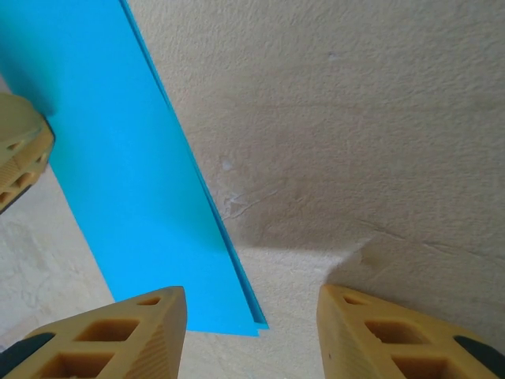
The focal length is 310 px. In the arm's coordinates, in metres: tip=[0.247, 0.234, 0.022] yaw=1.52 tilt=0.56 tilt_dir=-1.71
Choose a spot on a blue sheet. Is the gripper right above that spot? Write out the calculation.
Blue sheet: pixel (74, 55)
Going straight down, the gripper lands at: (272, 277)
Gap right in the image ≈ -0.084 m
Gap up in the image ≈ 0.068 m
Image right, in the arm's axes = (cos(yaw), sin(yaw)) = (cos(1.52), sin(1.52)) = (0.051, 0.999)
Image up, in the arm's axes = (-sin(yaw), cos(yaw)) = (-0.999, 0.051)
Move = gap right · image right + gap up · image up = -0.084 · (0.051, 0.999) + 0.068 · (-0.999, 0.051) = (-0.072, -0.080) m
Target = tip + move = (0.247, 0.234) + (-0.072, -0.080) = (0.175, 0.154) m
Length of the move = √((-0.072)² + (-0.080)²) = 0.108 m
Lined up (within 0.02 m)? 0.108 ≥ 0.02, so no
